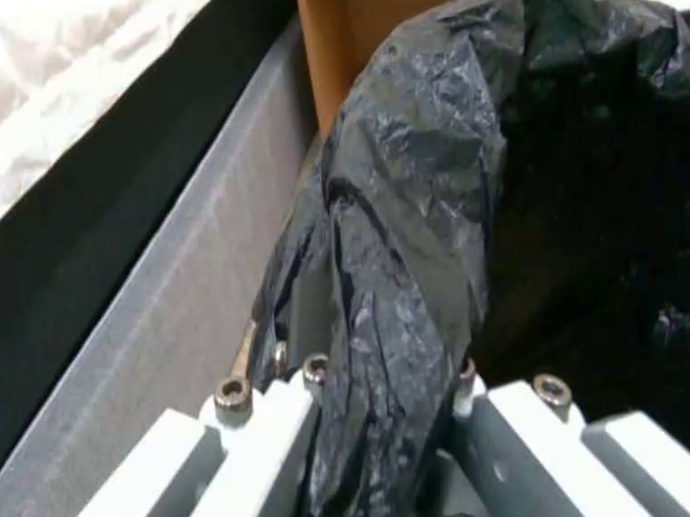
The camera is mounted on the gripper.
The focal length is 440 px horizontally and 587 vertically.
<question>Give me the direct distance from the point at <207, 119> to the point at <191, 40>. I need it in inches.</question>
<answer>3.2 in</answer>
<question>Please report the distance between the lens and the point at <3, 292>. I need it in inches.</question>
<answer>12.9 in</answer>
<question>Okay, the point at <191, 40> versus the point at <311, 45>: which one's closer to the camera?</question>
<answer>The point at <191, 40></answer>
<question>As seen in the photo, which lies farther from the camera: the point at <310, 480> or the point at <240, 233>?</question>
<answer>The point at <240, 233></answer>
<question>Is it the point at <354, 503> or the point at <207, 119> that's closer to the camera?</question>
<answer>The point at <354, 503></answer>
